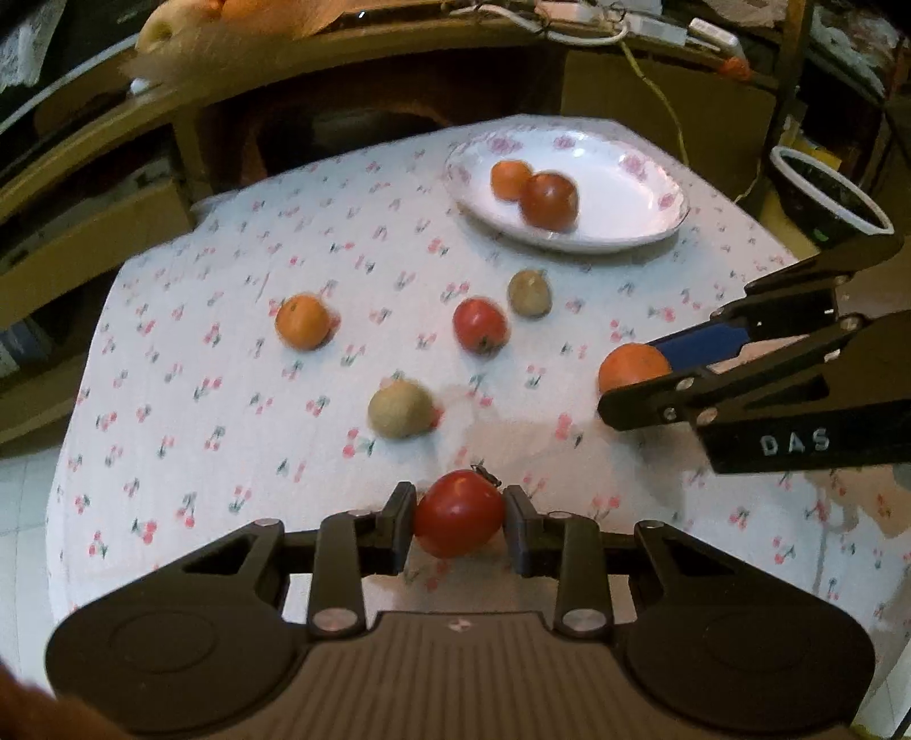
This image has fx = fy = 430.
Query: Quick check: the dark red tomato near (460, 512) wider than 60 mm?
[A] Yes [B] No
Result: B
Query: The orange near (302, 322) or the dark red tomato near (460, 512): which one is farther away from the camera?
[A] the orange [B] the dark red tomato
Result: A
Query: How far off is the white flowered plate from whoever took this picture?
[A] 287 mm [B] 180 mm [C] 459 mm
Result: A
